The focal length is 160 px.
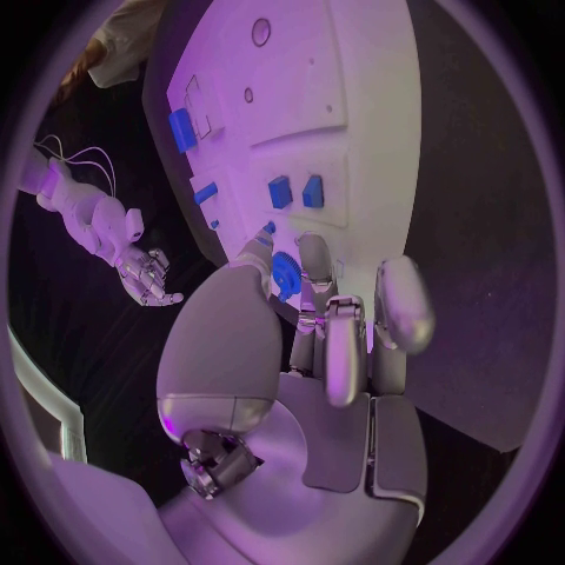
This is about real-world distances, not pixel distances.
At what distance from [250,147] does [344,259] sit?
14.5 centimetres

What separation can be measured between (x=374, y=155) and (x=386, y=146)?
0.010 metres

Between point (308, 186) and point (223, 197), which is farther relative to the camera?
point (223, 197)

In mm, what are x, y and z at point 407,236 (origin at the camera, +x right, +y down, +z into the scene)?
(96, -30, 103)

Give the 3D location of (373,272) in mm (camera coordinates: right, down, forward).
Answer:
(87, -8, 143)

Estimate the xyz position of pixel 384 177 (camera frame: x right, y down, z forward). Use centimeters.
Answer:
(7.1, -6.1, 9.3)

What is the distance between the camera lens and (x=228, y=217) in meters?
0.265

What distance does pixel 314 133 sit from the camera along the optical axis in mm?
107

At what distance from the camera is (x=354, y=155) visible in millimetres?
98

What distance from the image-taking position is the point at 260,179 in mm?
165

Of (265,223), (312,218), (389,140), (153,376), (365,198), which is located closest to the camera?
(389,140)

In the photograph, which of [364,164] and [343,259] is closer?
[364,164]

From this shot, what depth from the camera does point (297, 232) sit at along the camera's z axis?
0.605 feet

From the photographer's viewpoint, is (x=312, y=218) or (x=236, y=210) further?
(x=236, y=210)

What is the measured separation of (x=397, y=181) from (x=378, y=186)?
0.015 m

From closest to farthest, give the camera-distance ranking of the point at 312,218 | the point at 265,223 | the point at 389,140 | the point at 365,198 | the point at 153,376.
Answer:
1. the point at 389,140
2. the point at 365,198
3. the point at 312,218
4. the point at 265,223
5. the point at 153,376

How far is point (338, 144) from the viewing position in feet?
0.329

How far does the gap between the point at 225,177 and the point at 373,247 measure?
0.216m

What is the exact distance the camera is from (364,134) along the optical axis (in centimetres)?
8.4

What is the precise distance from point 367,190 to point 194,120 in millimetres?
258

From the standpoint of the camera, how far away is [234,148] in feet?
0.565

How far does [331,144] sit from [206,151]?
0.708 ft

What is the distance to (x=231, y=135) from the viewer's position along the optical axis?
0.163 metres
